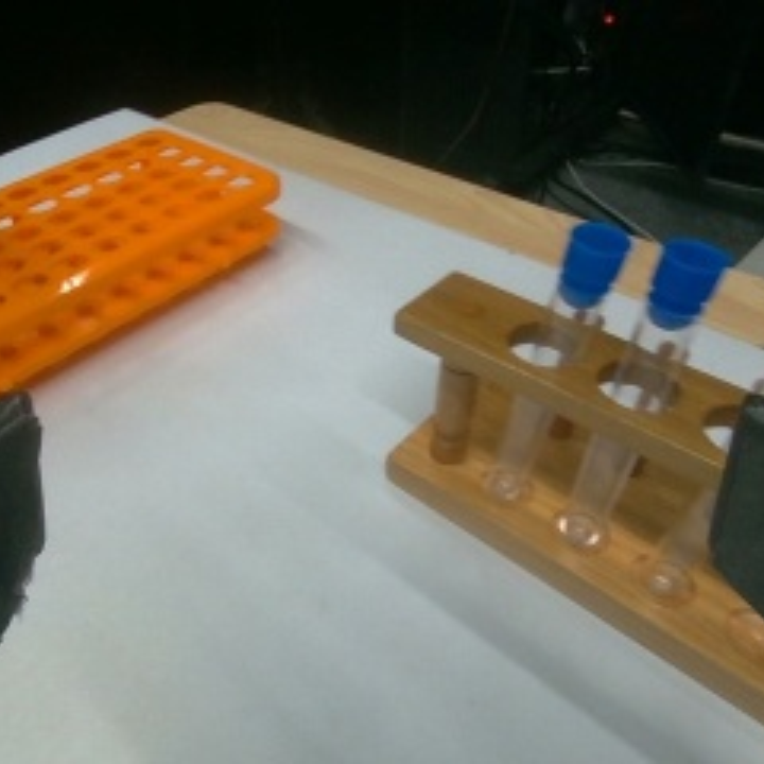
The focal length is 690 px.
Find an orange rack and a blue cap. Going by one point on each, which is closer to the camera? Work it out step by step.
Orange rack: at (27, 272), depth ≈ 33.2 cm
Blue cap: at (600, 243), depth ≈ 18.1 cm
Compare the depths: 18.1 < 33.2
Closer: blue cap
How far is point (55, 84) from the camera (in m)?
1.24
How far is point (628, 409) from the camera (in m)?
0.19
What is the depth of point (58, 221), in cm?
37.8
